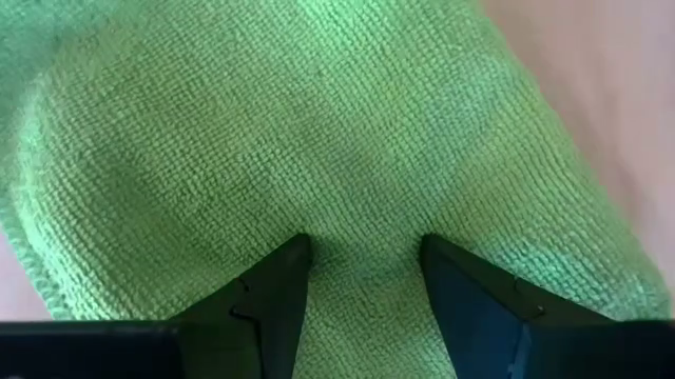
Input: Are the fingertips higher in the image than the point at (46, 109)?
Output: no
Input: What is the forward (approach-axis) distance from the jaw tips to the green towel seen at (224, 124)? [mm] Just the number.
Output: 10
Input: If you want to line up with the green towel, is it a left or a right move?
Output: left
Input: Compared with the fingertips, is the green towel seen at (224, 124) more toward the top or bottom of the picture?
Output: top
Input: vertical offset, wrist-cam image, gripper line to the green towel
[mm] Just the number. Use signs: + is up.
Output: 39
